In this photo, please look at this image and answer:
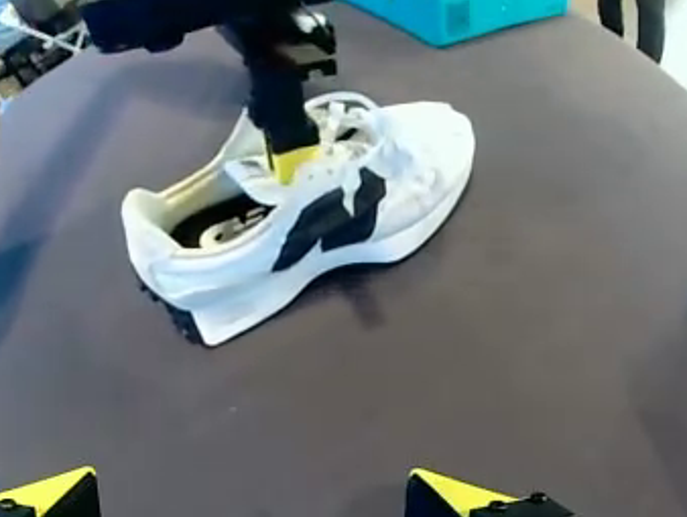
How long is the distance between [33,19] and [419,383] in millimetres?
2768

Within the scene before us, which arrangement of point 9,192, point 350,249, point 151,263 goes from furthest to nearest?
point 9,192 > point 350,249 > point 151,263

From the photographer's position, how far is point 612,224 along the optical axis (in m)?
0.332

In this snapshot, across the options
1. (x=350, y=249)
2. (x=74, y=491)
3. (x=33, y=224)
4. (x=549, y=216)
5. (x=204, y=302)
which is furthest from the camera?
(x=33, y=224)

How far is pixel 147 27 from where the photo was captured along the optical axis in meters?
0.148

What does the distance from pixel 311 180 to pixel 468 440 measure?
0.192 metres

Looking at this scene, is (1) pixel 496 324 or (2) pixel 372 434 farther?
(1) pixel 496 324

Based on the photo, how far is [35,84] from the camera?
69.7 cm

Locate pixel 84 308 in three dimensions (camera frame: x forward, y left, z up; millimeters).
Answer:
(343, 239, -41)

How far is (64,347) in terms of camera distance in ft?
1.057

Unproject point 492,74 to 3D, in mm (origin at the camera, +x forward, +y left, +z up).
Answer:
(461, -187, 222)

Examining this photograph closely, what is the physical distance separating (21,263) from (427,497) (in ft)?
1.613

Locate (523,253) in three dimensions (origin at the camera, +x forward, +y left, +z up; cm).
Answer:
(32.4, -14.6, 0.8)

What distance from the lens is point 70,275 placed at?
368mm

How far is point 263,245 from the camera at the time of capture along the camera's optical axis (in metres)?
0.263

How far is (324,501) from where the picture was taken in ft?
0.784

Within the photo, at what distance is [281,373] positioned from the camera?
291mm

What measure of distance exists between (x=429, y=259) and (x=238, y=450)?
0.200m

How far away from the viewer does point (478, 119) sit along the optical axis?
1.366 ft

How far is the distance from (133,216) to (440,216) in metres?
0.223

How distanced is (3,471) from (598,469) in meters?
0.486

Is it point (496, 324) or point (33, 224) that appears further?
point (33, 224)

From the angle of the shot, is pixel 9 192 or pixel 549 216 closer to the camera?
pixel 549 216
